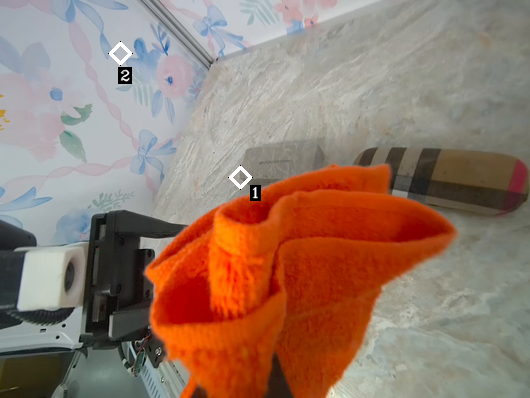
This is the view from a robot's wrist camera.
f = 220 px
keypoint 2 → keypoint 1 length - 53.0 centimetres
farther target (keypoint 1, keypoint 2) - keypoint 2
